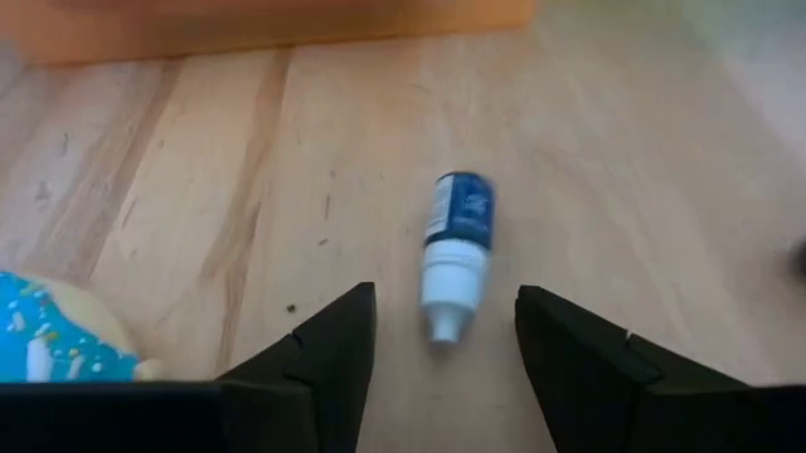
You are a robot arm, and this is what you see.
If I'm looking through this camera, how far away is the blue-iced donut (m)? Tell me briefly.
Answer:
The camera is separated from the blue-iced donut by 0.080 meters.
Let me know the depth of the small bottle. Use m. Tell me briefly.
Answer:
In this image, the depth of the small bottle is roughly 0.105 meters.
Edge to edge, how wide is the small bottle (m)? Tell me briefly.
Answer:
The estimated width of the small bottle is 0.017 meters.
